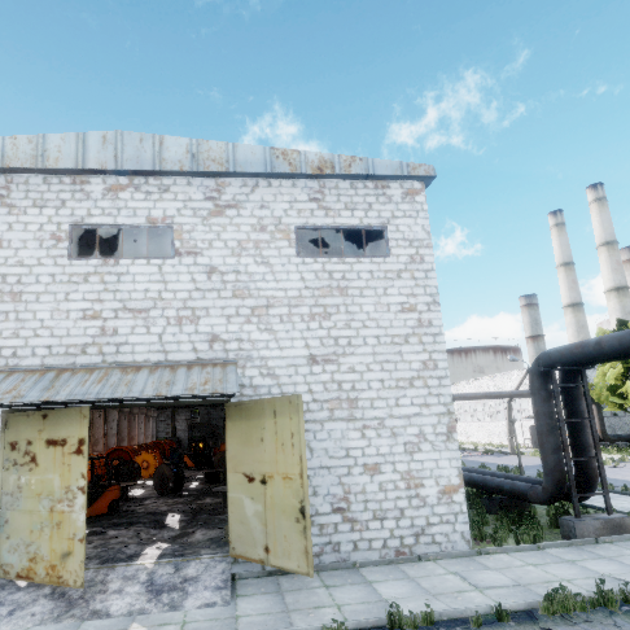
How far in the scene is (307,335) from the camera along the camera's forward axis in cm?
1188

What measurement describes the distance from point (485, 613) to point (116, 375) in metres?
9.36

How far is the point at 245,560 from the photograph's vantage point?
994cm

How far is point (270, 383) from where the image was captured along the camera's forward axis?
37.0 ft

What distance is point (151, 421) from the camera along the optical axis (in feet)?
183

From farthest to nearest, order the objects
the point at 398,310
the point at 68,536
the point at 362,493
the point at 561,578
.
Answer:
the point at 398,310
the point at 362,493
the point at 561,578
the point at 68,536

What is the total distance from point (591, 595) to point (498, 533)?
407 centimetres

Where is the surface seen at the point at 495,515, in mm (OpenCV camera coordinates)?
(6006, 6754, 14006)

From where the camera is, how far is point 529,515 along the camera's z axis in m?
13.8

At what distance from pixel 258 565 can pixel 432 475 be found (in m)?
5.27

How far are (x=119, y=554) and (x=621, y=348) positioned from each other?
13.7m

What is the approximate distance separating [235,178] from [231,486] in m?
8.89

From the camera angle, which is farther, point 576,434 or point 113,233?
point 113,233

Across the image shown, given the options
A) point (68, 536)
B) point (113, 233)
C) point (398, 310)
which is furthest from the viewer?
point (113, 233)

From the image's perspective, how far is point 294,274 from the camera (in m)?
12.3

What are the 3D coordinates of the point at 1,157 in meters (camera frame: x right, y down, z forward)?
(-8.71, -4.36, 11.16)

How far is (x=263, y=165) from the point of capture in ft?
41.7

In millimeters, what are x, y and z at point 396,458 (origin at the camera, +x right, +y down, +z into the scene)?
(2198, 3988, 11432)

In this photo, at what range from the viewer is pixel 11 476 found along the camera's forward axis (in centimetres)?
922

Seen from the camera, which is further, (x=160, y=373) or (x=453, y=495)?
(x=453, y=495)

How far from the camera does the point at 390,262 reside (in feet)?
42.7

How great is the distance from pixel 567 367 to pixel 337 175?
8.99 meters
